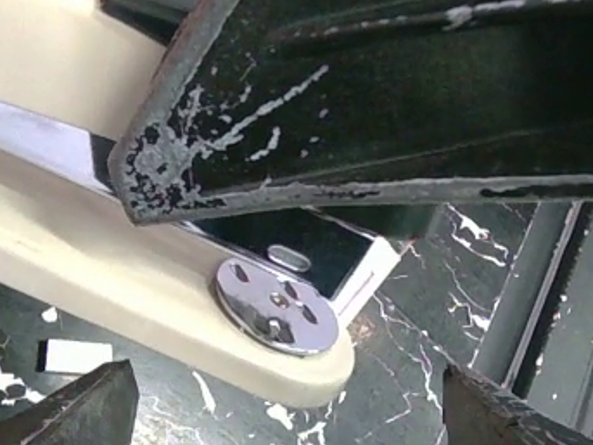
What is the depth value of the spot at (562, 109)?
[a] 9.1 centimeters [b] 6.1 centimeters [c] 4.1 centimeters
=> [a] 9.1 centimeters
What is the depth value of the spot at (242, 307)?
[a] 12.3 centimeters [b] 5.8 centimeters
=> [a] 12.3 centimeters
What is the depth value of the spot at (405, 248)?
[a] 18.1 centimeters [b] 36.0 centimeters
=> [b] 36.0 centimeters
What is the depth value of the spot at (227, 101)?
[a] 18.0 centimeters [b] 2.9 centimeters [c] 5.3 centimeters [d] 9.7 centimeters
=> [d] 9.7 centimeters
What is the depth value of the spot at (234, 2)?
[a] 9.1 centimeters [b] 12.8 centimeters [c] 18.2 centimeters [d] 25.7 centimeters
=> [a] 9.1 centimeters
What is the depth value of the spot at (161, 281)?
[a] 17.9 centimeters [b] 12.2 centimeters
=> [b] 12.2 centimeters
